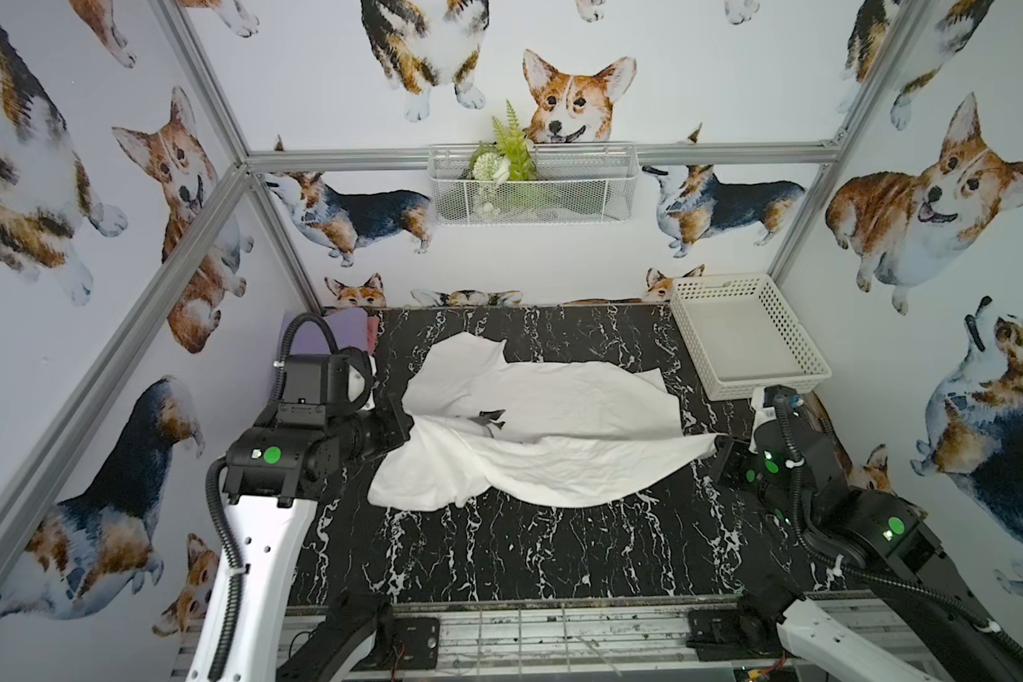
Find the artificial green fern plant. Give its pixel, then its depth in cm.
(507, 158), 83.4 cm
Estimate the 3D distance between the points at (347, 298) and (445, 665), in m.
0.889
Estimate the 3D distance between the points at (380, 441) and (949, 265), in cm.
90.6
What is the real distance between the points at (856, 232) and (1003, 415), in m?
0.433
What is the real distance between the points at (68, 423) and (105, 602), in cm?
26.0
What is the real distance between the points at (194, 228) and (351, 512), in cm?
57.3
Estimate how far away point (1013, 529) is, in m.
0.650
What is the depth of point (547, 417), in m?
1.040
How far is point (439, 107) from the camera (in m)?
0.892
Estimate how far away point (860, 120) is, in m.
0.887
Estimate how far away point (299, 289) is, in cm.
116.7
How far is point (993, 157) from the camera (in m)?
0.677
